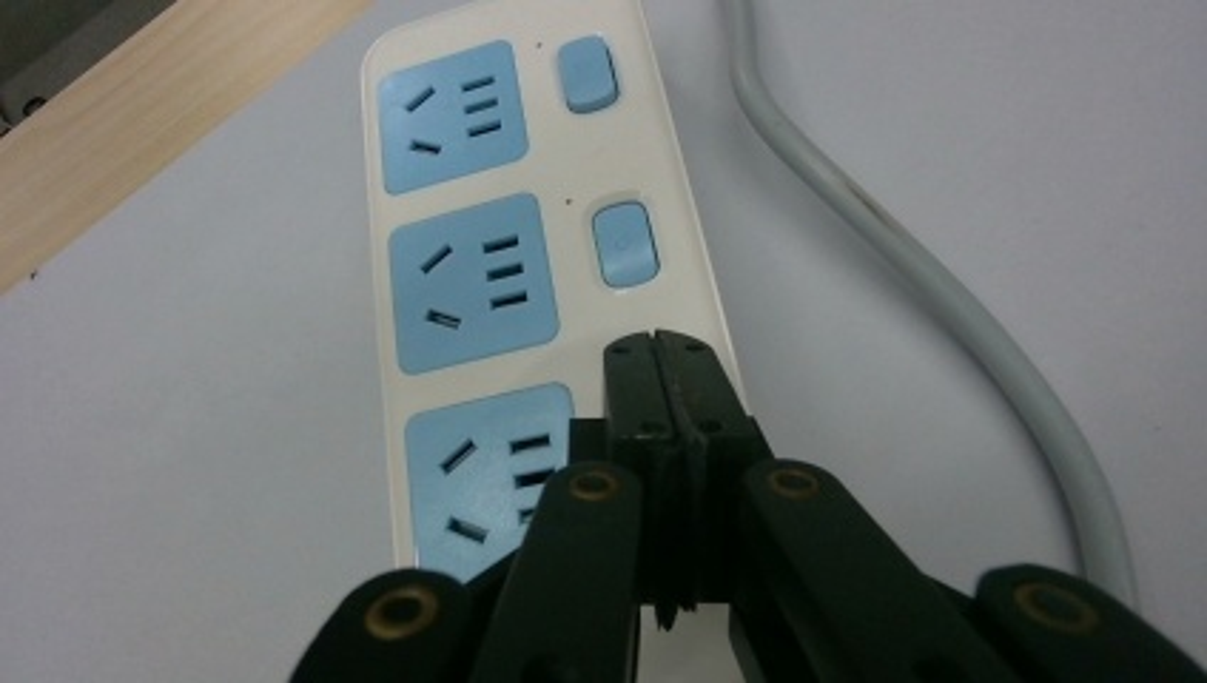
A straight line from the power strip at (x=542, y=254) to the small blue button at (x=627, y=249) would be 0.018 m long.
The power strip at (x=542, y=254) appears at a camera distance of 0.126 m.
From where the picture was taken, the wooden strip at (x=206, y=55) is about 0.240 m away.
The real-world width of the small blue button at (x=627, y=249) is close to 0.010 m.
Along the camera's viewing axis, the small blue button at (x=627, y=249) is 0.123 m out.
